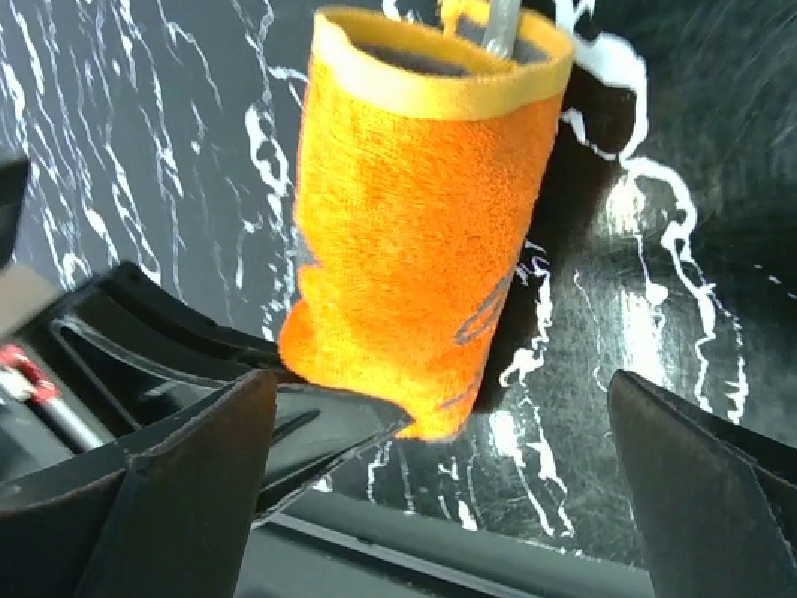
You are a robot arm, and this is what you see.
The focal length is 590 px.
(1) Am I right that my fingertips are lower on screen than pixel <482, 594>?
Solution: no
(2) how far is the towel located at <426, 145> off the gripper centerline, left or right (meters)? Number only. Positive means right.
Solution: -0.003
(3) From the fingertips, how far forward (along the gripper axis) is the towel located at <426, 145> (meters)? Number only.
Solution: 0.043
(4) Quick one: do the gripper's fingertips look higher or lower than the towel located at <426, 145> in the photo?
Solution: lower
